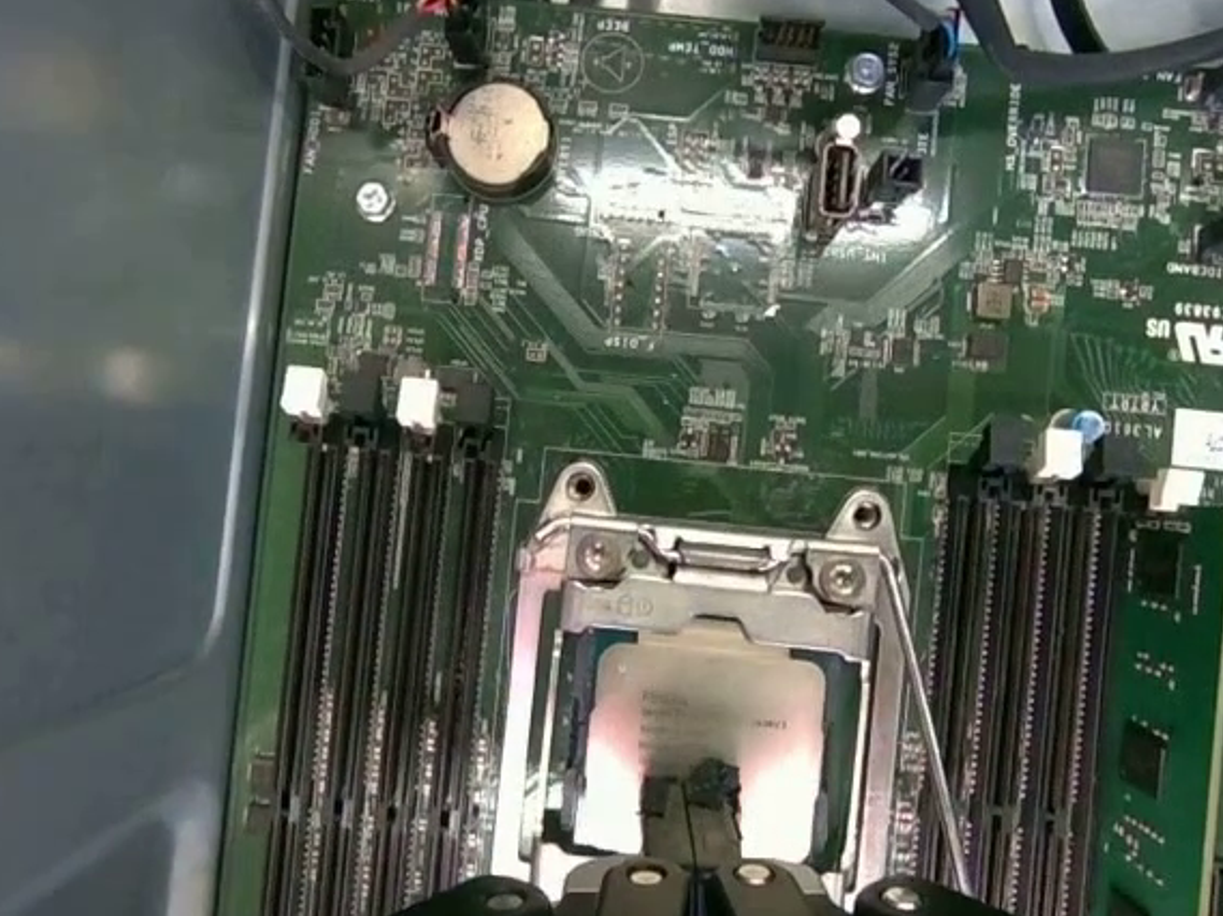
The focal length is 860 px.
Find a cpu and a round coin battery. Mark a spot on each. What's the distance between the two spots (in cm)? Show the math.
Cpu: at (693, 704), depth: about 16.0 cm
Round coin battery: at (493, 138), depth: about 16.5 cm
Difference in the image plane: about 11.5 cm
Depth difference = 16.5 - 16.0 = 0.5 cm
Straight-line distance = sqrt(difference in the image plane^2 + depth difference^2) = sqrt(11.5^2 + 0.5^2) = 11.5 cm
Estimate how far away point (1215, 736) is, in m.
0.13
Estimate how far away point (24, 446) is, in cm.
10.6
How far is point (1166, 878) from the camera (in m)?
0.14
